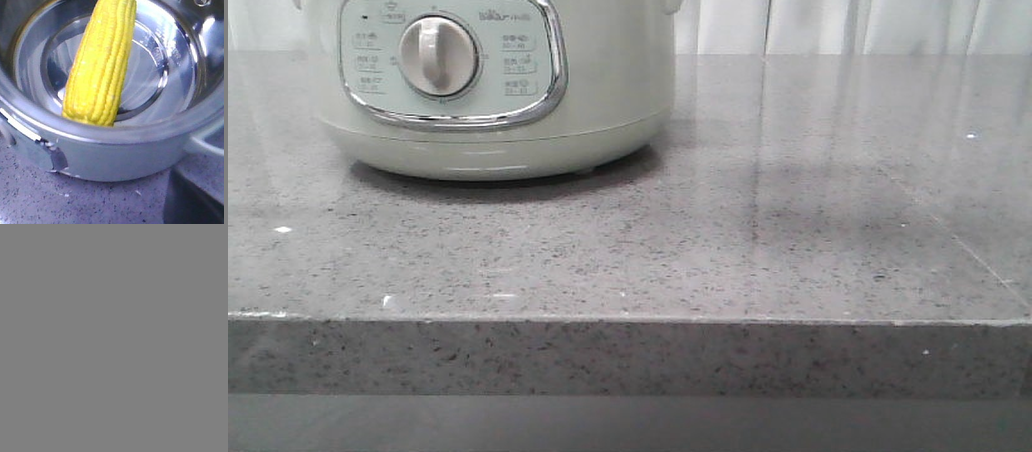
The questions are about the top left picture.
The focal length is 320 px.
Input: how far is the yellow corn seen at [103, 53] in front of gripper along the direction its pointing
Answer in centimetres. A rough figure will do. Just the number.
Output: 20
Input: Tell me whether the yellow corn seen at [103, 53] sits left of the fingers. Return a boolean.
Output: false
